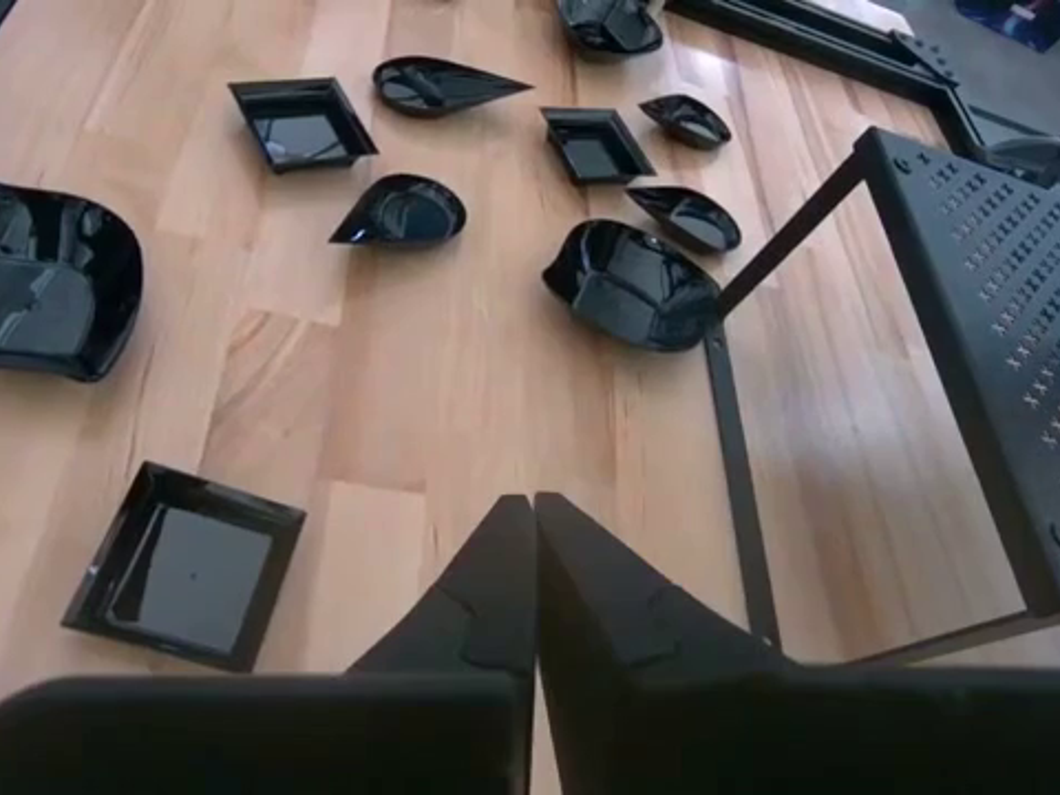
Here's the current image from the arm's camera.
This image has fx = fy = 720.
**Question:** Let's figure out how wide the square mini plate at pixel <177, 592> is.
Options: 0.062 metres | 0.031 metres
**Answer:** 0.062 metres

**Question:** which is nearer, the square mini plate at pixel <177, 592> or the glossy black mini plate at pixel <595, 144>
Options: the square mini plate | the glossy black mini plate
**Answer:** the square mini plate

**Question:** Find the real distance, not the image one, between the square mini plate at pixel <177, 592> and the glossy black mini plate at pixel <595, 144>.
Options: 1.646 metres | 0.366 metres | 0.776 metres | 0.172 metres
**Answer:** 0.366 metres

